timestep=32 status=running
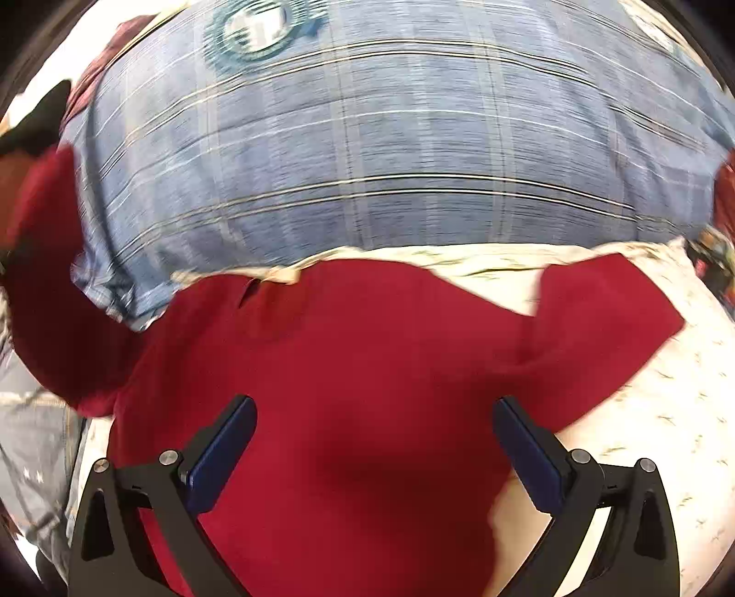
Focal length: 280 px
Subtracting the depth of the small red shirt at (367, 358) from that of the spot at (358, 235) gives 7.8 cm.
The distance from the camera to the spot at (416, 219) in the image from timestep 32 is 28.0 cm.
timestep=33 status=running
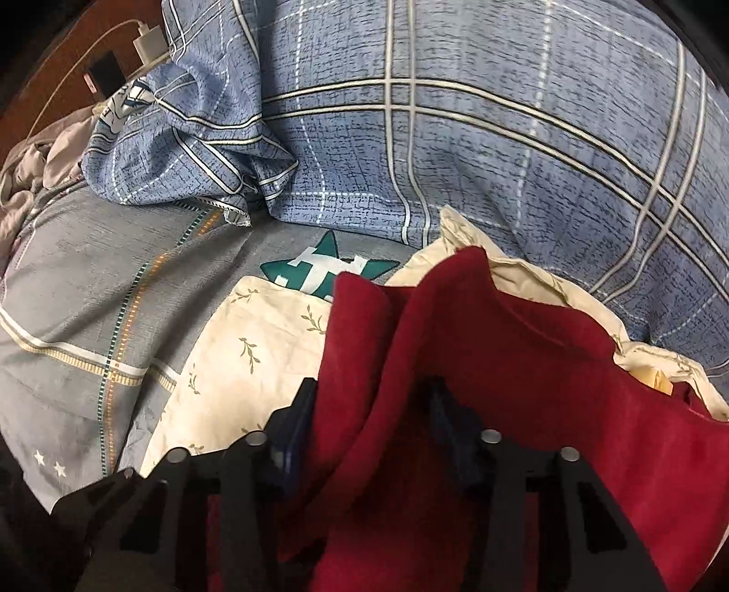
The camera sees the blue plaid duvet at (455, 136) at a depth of 11.4 cm.
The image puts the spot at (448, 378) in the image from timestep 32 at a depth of 19.7 cm.
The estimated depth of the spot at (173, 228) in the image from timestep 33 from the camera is 17.3 cm.
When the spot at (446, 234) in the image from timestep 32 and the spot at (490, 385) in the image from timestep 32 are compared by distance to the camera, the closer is the spot at (490, 385) in the image from timestep 32.
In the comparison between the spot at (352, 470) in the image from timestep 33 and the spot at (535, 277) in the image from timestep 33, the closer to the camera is the spot at (352, 470) in the image from timestep 33.
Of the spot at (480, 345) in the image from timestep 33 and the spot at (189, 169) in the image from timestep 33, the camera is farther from the spot at (189, 169) in the image from timestep 33.
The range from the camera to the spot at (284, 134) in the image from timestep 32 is 23.6 cm.
